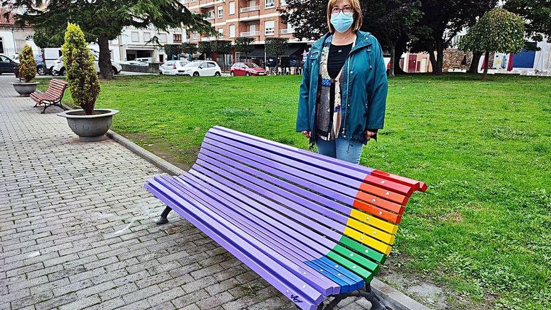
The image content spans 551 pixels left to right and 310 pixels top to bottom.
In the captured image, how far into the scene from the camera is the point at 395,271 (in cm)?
329

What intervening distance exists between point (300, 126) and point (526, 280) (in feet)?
6.85

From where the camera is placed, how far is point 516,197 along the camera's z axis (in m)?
4.55

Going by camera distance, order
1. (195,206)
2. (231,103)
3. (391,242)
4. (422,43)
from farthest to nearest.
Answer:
(422,43)
(231,103)
(195,206)
(391,242)

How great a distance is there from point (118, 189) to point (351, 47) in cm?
380

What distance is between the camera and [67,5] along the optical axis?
23812 millimetres

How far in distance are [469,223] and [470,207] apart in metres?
0.44

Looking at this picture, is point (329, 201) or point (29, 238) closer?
point (329, 201)

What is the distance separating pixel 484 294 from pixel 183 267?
234 cm

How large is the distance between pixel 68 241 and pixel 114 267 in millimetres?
829

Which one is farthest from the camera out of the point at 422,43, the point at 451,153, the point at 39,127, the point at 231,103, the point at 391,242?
the point at 422,43

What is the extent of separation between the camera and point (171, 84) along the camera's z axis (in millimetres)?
21375

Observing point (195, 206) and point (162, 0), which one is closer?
point (195, 206)

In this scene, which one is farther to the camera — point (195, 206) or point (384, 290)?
point (195, 206)

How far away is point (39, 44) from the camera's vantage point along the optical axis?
44.2m

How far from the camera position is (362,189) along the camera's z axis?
271cm

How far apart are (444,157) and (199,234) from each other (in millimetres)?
3991

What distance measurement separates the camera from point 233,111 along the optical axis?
11.1 meters

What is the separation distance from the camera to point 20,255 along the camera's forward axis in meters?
3.78

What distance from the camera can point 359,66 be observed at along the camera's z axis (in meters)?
3.20

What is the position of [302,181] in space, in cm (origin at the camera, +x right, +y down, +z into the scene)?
(20, 20, 314)

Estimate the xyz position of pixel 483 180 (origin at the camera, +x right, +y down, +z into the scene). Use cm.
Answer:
(257, 32, 516)

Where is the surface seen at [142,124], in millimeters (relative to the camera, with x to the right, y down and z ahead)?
(-3216, -726, 10070)
